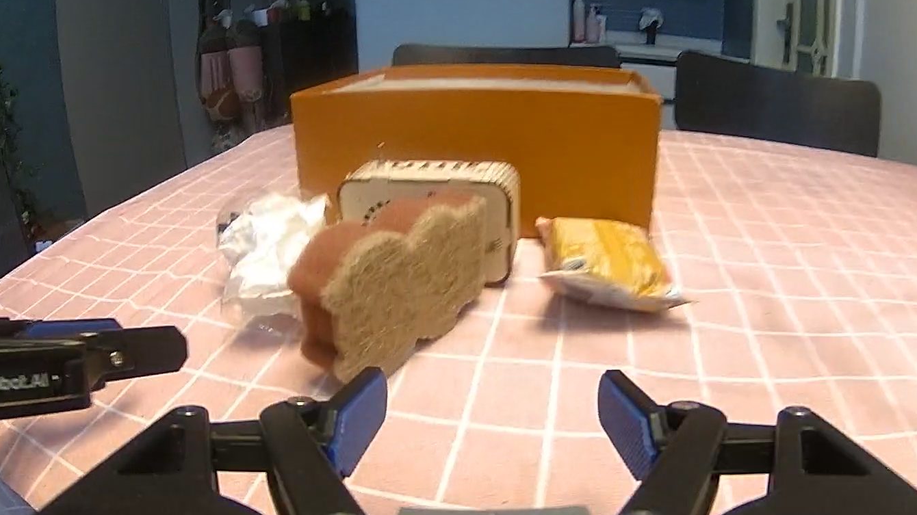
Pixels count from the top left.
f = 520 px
**What's the range from the camera to the yellow snack pack (cm)? Answer in JSON.**
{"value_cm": 29.7}

**Before I pick it up, is the brown cloud-shaped sponge wider than 20 cm? Answer in JSON.**
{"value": false}

**How far is the brown cloud-shaped sponge from me, looking through this camera (cm)? Answer in JSON.**
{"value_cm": 23.2}

**how far away is the brown cloud-shaped sponge at (386, 284) from the orange box at (576, 130)
Give it in cm. Answer in JSON.**
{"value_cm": 19.7}

